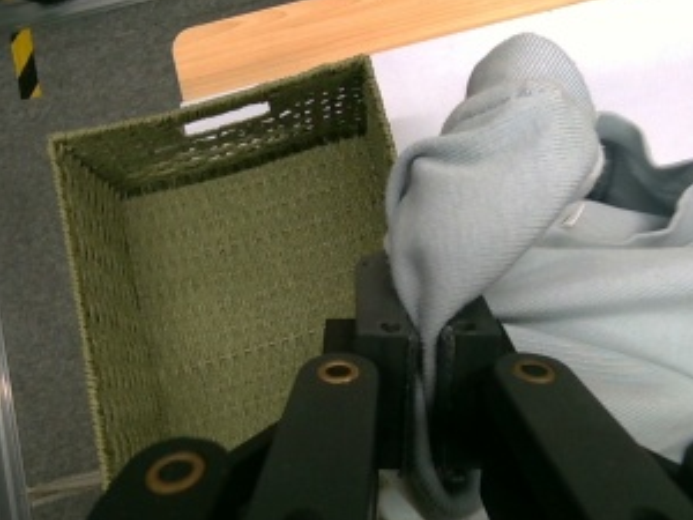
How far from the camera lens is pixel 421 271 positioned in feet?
0.292

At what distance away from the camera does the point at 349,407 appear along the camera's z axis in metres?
0.065

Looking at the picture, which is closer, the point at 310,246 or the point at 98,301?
the point at 98,301

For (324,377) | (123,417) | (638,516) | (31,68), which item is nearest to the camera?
(638,516)

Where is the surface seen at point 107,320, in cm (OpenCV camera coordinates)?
(-18.6, 4.7, 39.1)

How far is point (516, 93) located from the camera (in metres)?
0.090

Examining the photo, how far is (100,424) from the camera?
0.341 meters

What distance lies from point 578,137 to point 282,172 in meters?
0.421

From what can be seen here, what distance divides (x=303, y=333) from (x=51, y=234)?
3.109 ft

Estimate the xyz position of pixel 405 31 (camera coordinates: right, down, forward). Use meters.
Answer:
(0.063, -0.244, 0.532)

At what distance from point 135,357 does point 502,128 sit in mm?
408

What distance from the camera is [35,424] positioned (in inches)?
42.67

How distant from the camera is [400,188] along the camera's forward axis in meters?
0.097

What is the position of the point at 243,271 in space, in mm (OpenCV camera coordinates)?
(-97, 11, 474)

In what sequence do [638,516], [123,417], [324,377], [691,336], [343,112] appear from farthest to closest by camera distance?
[343,112], [123,417], [691,336], [324,377], [638,516]

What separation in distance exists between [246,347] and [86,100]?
102.4 cm

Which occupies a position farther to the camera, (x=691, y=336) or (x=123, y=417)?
(x=123, y=417)

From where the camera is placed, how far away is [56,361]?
1106mm

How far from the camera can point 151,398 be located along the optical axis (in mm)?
437

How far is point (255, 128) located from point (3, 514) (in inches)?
42.77

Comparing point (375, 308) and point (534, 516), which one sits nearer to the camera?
point (534, 516)

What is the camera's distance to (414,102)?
0.507 meters

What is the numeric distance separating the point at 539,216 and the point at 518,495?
45mm
